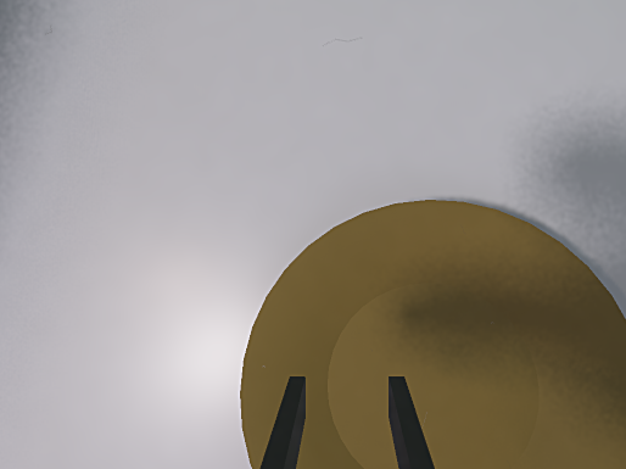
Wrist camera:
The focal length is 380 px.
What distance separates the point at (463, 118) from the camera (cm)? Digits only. 17.9
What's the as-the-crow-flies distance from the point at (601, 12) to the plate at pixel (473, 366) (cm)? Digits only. 17.8
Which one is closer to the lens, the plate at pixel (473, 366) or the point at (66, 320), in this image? plate at pixel (473, 366)
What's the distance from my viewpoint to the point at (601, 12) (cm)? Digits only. 17.3
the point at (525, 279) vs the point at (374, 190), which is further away point at (374, 190)
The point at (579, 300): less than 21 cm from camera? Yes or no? Yes
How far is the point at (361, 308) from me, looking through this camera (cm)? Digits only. 17.3
